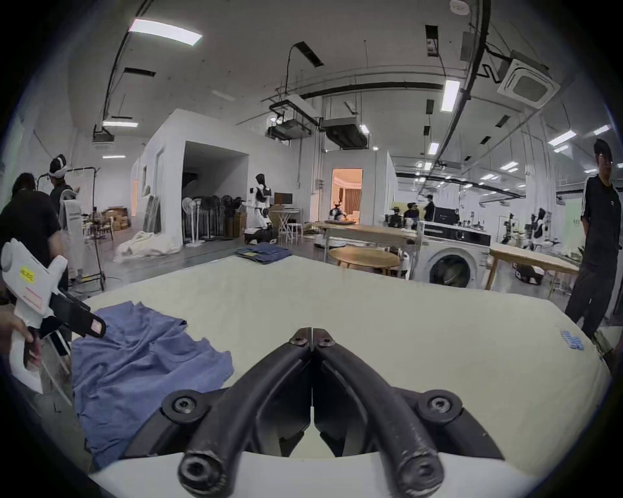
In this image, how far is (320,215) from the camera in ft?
22.107

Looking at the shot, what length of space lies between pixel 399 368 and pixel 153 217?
14.927ft

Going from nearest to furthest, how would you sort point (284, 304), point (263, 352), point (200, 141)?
1. point (263, 352)
2. point (284, 304)
3. point (200, 141)

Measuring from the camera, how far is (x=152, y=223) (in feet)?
9.756

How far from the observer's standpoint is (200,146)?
3426mm

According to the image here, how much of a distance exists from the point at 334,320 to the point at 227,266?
0.593 meters

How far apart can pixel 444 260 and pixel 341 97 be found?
22.748ft

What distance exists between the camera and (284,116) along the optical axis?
4.820m

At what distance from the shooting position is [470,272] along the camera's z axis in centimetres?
104.8

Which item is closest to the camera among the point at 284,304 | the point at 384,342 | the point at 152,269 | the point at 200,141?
the point at 384,342

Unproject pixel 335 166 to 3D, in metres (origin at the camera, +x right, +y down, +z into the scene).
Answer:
(0.879, -3.003, 6.232)

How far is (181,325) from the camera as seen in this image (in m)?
0.368

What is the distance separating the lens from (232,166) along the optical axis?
15.868 feet

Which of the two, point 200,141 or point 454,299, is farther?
point 200,141

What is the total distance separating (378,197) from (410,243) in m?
4.814

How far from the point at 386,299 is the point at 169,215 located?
4143mm

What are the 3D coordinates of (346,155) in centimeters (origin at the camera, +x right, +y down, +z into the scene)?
(123.8, -334.4, 599.0)

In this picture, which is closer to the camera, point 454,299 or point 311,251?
point 454,299

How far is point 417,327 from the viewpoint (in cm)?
44.6

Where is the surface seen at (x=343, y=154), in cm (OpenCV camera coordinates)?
(115.2, -341.2, 602.5)

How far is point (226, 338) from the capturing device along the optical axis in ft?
1.214

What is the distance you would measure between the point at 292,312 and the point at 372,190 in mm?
6091

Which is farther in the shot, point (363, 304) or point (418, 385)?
point (363, 304)
